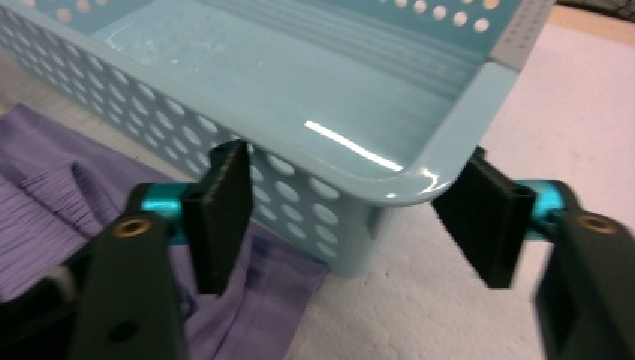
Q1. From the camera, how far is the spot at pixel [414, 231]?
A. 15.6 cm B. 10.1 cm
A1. A

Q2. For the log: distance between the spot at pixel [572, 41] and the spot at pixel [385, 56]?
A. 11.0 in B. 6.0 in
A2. B

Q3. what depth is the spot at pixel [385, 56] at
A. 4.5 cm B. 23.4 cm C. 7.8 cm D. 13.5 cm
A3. B

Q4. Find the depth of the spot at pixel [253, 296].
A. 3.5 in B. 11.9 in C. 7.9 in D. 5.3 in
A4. D

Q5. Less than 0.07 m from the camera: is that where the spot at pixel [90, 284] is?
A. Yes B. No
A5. A

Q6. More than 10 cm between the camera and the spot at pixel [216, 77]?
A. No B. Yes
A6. B

